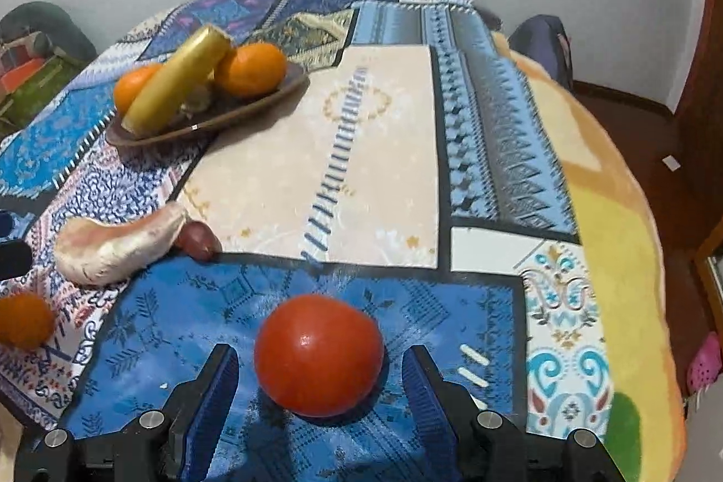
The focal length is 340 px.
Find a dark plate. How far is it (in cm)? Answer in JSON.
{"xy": [266, 100], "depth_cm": 22.9}
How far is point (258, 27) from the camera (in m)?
0.428
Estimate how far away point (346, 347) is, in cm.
11.5
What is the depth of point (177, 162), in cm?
23.9
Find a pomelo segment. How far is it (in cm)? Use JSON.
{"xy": [116, 248], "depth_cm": 17.1}
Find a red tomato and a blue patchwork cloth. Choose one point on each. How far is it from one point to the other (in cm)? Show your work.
Red tomato: pixel (320, 354), depth ≈ 11.3 cm
Blue patchwork cloth: pixel (495, 134), depth ≈ 20.6 cm
Difference across the image ≈ 17.6 cm
Depth difference = 20.6 − 11.3 = 9.3 cm
Distance = √(difference across the image² + depth difference²) = √(17.6² + 9.3²) = 19.9 cm
